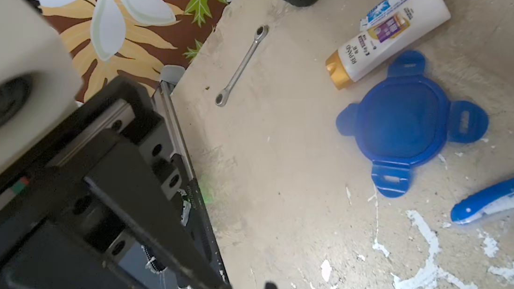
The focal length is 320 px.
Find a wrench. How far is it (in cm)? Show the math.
Pixel: (263, 29)
Edges: (217, 105), (265, 25)
Size in the image = √((265 - 217)² + (105 - 25)²) = 93 px
Actual size ≈ 14.1 cm
Depth = focal length · actual size / size in the image = 320 · 14.1 / 93 = 48.5 cm
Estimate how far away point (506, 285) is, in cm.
21.4
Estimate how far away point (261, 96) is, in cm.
45.1
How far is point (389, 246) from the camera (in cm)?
27.5
